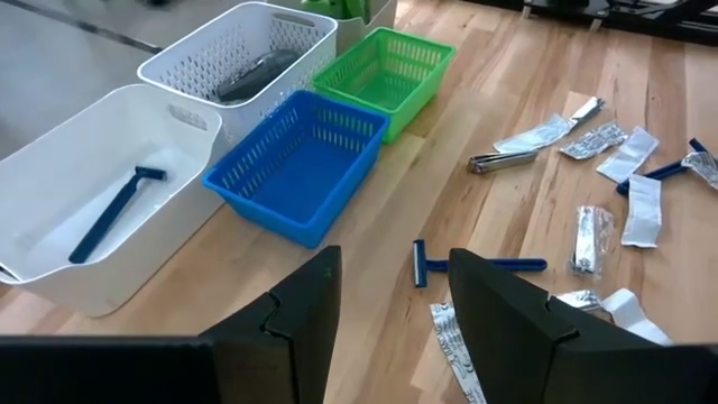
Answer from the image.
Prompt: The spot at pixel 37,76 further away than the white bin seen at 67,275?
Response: Yes.

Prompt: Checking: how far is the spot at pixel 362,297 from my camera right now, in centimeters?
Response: 30.1 cm or so.

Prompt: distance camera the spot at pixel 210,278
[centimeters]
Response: 31.5 cm or so.

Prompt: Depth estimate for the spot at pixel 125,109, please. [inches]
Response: Depth: 14.4 in.

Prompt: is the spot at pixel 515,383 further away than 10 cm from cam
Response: No.

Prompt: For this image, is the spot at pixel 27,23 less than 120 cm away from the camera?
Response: No.

